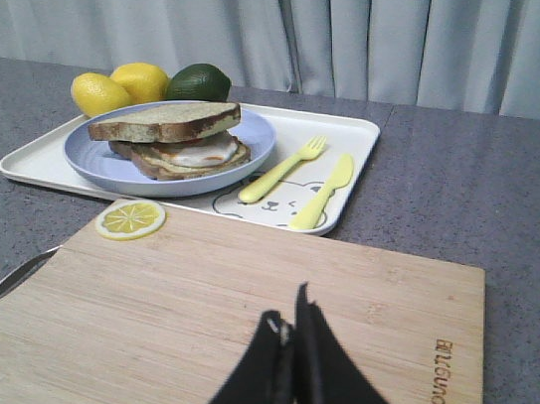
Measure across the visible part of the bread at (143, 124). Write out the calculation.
Real size ≈ 16.8 cm
Edges: (88, 127), (240, 119)
Size in the image = √((240 - 88)² + (127 - 119)²) = 152 px
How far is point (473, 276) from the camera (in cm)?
36.6
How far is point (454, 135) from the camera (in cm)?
61.4
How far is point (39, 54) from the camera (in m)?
0.873
